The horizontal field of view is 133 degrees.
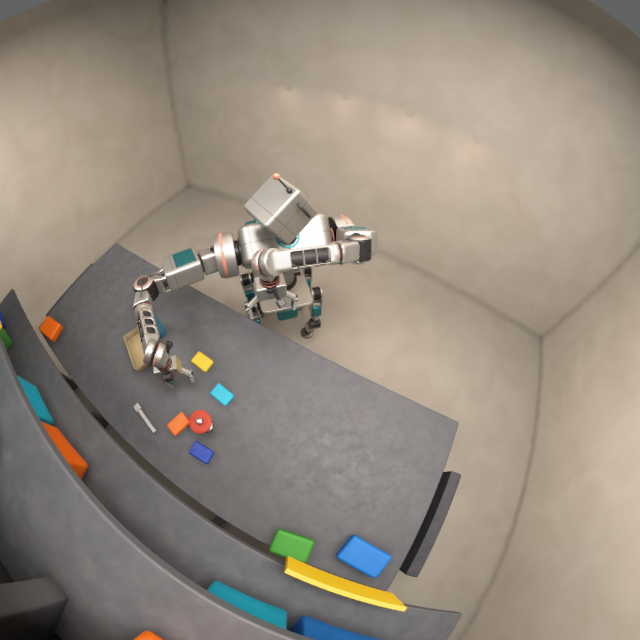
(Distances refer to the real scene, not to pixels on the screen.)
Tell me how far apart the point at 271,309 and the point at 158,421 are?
839mm

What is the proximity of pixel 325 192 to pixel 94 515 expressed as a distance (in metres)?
2.633

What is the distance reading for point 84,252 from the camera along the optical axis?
2113 millimetres

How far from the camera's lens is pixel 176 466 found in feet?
2.784

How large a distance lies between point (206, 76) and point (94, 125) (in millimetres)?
1172

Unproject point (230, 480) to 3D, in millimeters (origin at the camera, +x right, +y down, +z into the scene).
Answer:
(-327, 587, 853)

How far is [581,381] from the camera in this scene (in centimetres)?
141.7

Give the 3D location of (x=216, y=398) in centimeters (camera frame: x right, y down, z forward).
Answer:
(-40.7, 30.8, 100.0)

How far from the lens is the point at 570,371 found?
63.07 inches

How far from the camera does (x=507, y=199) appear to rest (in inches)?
62.03

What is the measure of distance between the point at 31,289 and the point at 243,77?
281.7 centimetres

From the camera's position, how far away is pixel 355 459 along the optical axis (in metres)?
0.938

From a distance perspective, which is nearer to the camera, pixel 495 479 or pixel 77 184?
pixel 495 479

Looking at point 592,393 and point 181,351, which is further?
point 592,393

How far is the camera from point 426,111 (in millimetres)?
1407

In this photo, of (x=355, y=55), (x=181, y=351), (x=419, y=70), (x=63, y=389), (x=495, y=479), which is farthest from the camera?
(x=495, y=479)

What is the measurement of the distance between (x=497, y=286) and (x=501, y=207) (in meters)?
0.808

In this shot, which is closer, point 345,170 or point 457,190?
point 457,190

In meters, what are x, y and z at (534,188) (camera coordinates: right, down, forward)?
(1.530, -0.938, 1.384)

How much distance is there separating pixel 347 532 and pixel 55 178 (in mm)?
3272

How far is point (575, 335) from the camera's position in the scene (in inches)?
66.55

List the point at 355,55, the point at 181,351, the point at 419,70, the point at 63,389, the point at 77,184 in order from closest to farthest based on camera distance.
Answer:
the point at 63,389 < the point at 181,351 < the point at 419,70 < the point at 355,55 < the point at 77,184

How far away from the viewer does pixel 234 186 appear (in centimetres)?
281.3
